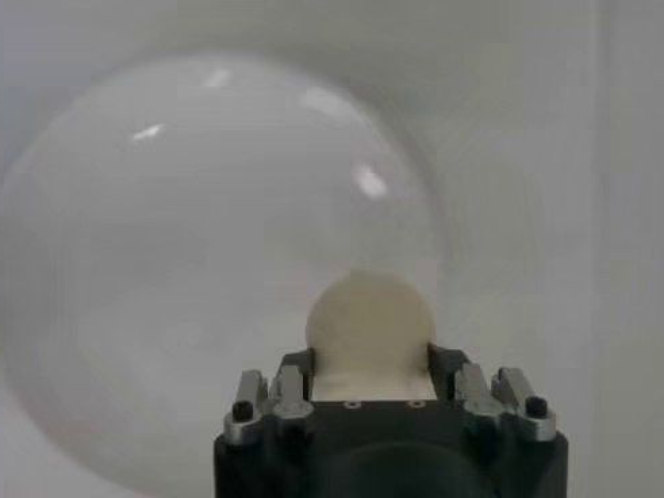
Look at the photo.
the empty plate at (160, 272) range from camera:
323 millimetres
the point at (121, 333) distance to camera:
317 millimetres
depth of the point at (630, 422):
422 millimetres
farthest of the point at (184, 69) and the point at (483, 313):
the point at (483, 313)
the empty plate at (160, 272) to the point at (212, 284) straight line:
37 millimetres
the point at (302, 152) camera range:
342 millimetres
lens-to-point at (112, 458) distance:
308 millimetres
